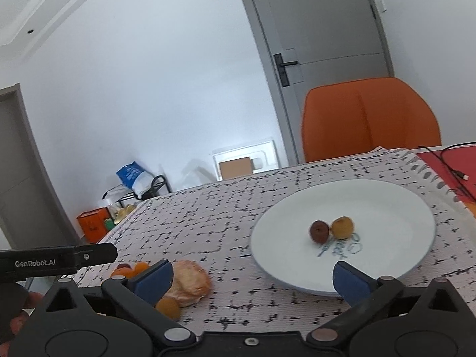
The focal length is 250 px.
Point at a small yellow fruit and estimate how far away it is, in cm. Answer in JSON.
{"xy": [342, 226], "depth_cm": 26.7}
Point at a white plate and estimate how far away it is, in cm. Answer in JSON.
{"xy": [392, 237], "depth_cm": 24.5}
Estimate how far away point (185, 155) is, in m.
1.895
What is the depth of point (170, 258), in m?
0.346
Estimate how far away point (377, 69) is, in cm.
136.0
